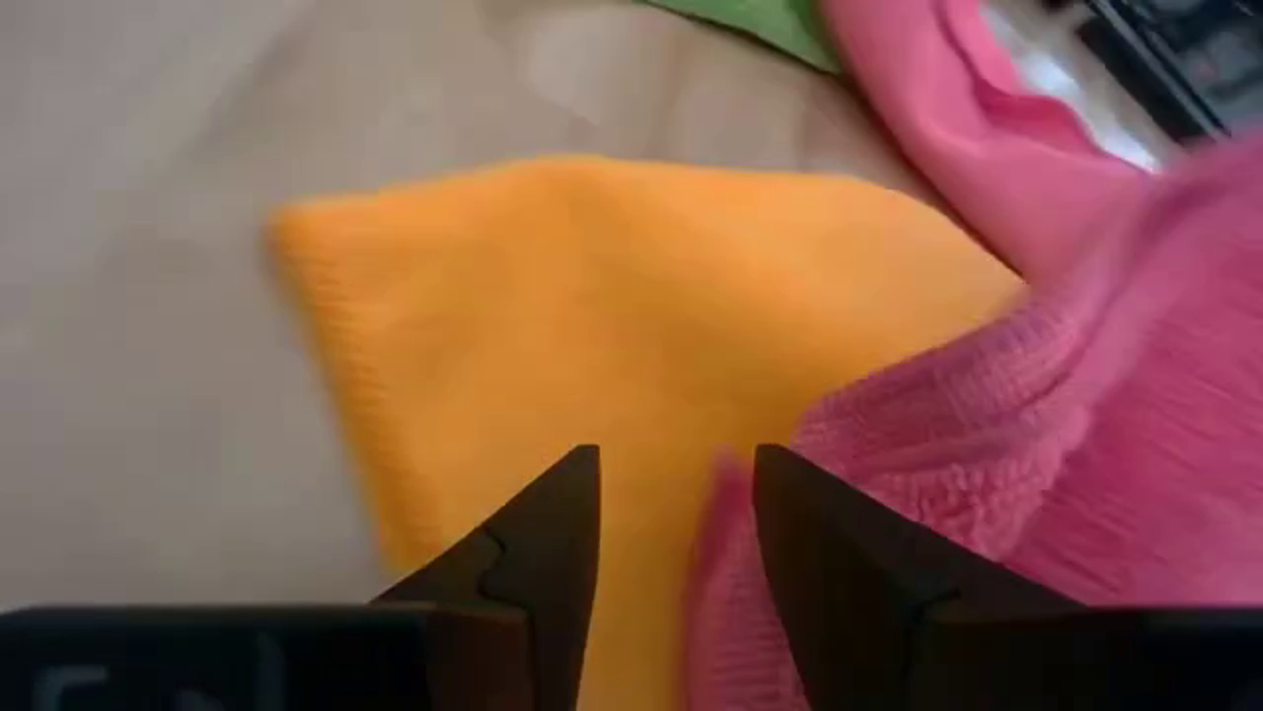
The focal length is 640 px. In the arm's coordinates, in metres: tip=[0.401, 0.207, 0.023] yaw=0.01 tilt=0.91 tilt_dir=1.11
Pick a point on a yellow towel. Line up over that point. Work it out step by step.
Yellow towel: pixel (563, 303)
Going straight down, the gripper lands at: (593, 503)
Gap right in the image ~ -0.012 m
Gap up in the image ~ 0.042 m
Image right, in the arm's axes = (cos(yaw), sin(yaw)) = (cos(0.01), sin(0.01)) = (1.000, 0.010)
Image up, in the arm's axes = (-sin(yaw), cos(yaw)) = (-0.010, 1.000)
Move = gap right * image right + gap up * image up = -0.012 * (1.000, 0.010) + 0.042 * (-0.010, 1.000) = (-0.012, 0.042) m
Goal = tip + move = (0.401, 0.207) + (-0.012, 0.042) = (0.389, 0.249) m
Length of the move = sqrt((-0.012)**2 + 0.042**2) = 0.044 m
Lined up to begin with (within 0.02 m)? 0.044 >= 0.02, so no
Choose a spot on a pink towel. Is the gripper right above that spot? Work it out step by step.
Pink towel: pixel (997, 145)
Going straight down, the gripper lands at: (593, 503)
Gap right in the image ~ 0.178 m
Gap up in the image ~ 0.165 m
Image right, in the arm's axes = (cos(yaw), sin(yaw)) = (cos(0.01), sin(0.01)) = (1.000, 0.010)
Image up, in the arm's axes = (-sin(yaw), cos(yaw)) = (-0.010, 1.000)
Move = gap right * image right + gap up * image up = 0.178 * (1.000, 0.010) + 0.165 * (-0.010, 1.000) = (0.176, 0.167) m
Goal = tip + move = (0.401, 0.207) + (0.176, 0.167) = (0.577, 0.374) m
Length of the move = sqrt(0.176**2 + 0.167**2) = 0.243 m
Lined up (within 0.02 m)? 0.243 >= 0.02, so no
